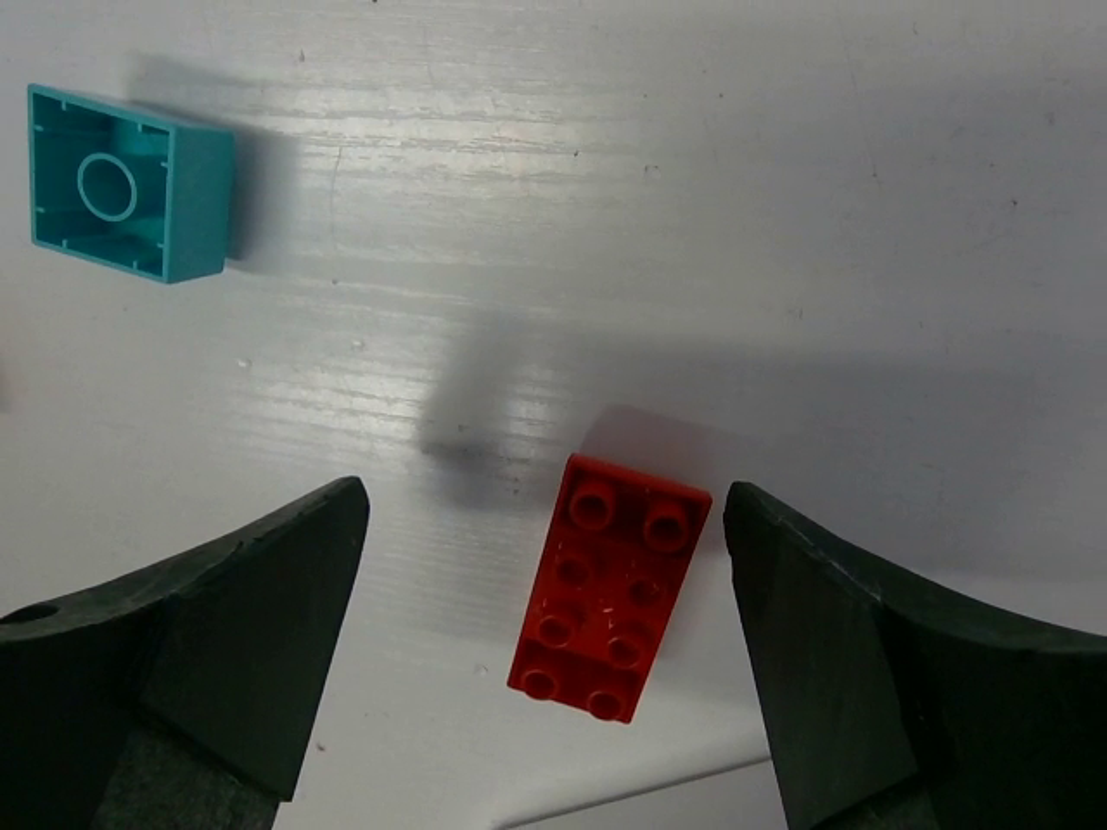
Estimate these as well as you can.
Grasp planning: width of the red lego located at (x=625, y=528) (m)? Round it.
Measured across, the red lego located at (x=625, y=528) comes to 0.03 m.

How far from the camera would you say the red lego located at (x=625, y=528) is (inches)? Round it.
Along the camera's viewing axis, the red lego located at (x=625, y=528) is 6 in out.

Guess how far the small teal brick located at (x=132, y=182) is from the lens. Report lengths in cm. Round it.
The camera is separated from the small teal brick located at (x=132, y=182) by 13 cm.

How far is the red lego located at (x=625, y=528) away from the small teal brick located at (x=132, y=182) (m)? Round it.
The actual distance between the red lego located at (x=625, y=528) and the small teal brick located at (x=132, y=182) is close to 0.12 m.

